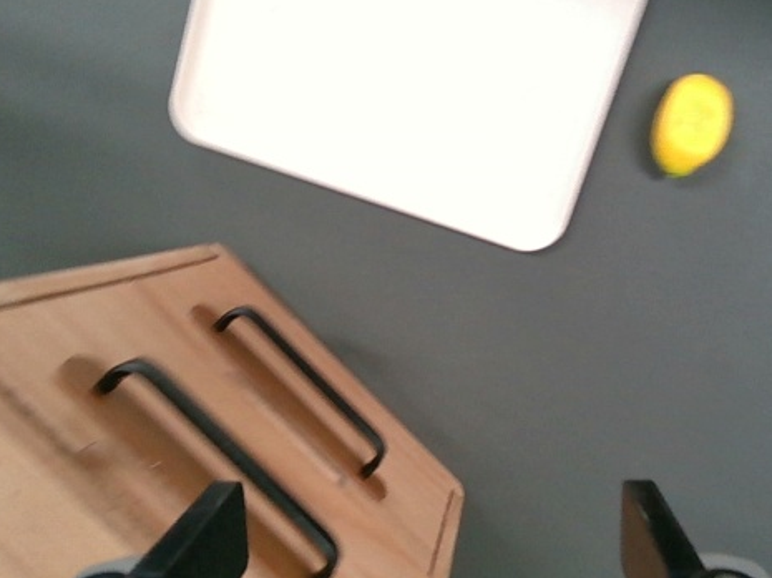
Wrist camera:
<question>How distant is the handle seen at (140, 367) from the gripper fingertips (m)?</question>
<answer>0.251</answer>
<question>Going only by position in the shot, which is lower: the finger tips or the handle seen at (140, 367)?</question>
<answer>the finger tips</answer>
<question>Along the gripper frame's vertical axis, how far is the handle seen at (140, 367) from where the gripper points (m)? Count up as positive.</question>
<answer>-0.022</answer>
